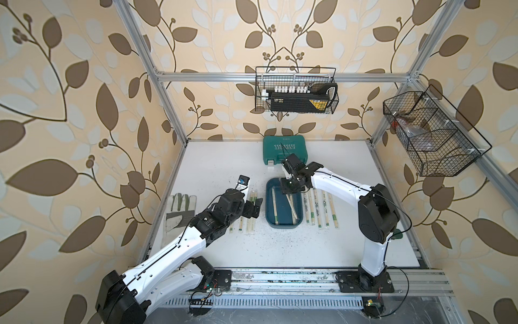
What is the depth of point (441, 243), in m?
0.788
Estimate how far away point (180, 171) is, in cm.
109.9
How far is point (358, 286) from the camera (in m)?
0.738
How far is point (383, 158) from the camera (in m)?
1.197
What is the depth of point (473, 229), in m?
0.668
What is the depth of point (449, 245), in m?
0.756
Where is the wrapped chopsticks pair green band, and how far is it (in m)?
(240, 229), 0.885 m
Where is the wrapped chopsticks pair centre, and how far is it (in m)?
(250, 213), 0.693 m
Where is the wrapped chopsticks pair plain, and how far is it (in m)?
(312, 206), 0.952 m
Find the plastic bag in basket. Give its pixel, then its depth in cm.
(421, 138), 71.2 cm
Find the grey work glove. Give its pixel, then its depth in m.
(181, 208), 0.944 m
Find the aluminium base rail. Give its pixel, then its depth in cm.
(329, 281), 76.5 cm
